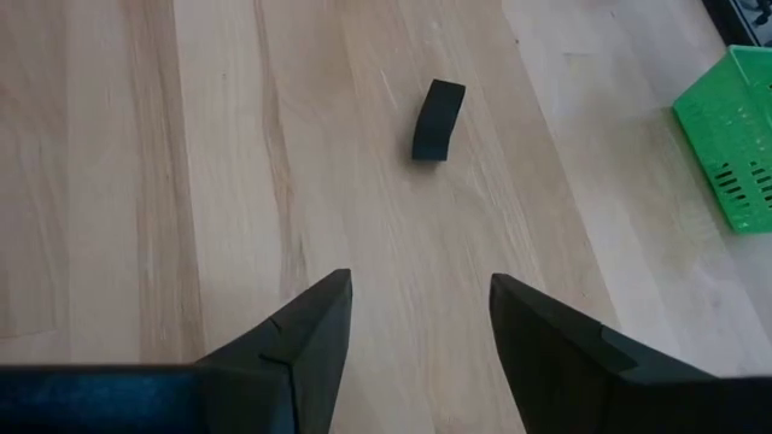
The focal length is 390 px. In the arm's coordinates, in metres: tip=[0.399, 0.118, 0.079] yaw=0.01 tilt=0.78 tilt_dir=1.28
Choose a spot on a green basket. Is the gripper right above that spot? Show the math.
Green basket: at (721, 109)
Where the gripper would land: (359, 321)
Gap right in the picture ≈ 0.283 m
Gap up in the picture ≈ 0.171 m
Picture right, in the arm's axes = (cos(yaw), sin(yaw)) = (cos(0.01), sin(0.01)) = (1.000, 0.010)
Picture up, in the arm's axes = (-sin(yaw), cos(yaw)) = (-0.010, 1.000)
Move = gap right * picture right + gap up * picture up = 0.283 * (1.000, 0.010) + 0.171 * (-0.010, 1.000) = (0.281, 0.174) m
New position = tip + move = (0.399, 0.118) + (0.281, 0.174) = (0.680, 0.292) m
Length of the move = sqrt(0.281^2 + 0.174^2) = 0.331 m
Lined up (within 0.02 m)? 0.331 >= 0.02, so no
